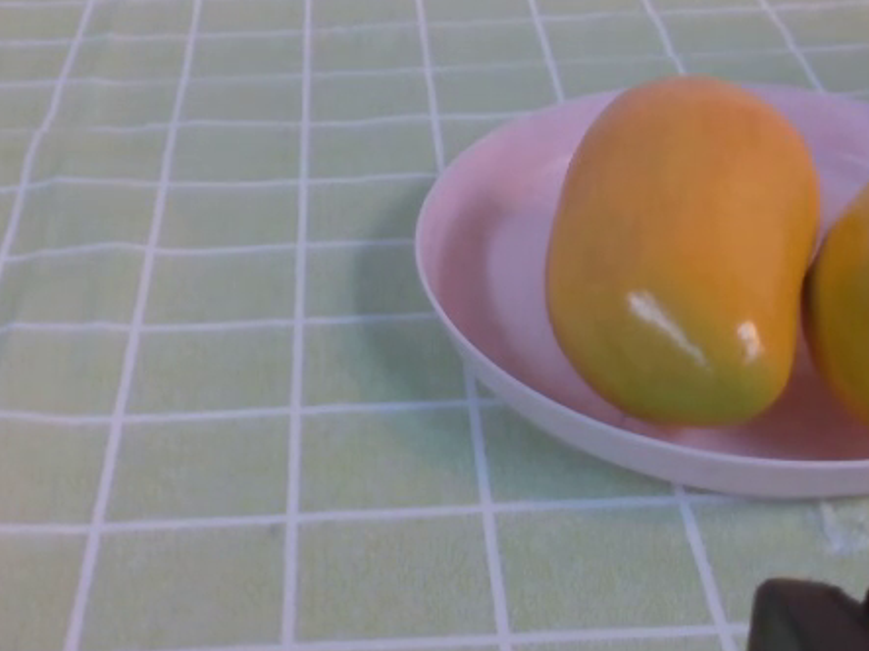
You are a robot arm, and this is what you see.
What does the mango at (685, 214) measure across? 0.064m.
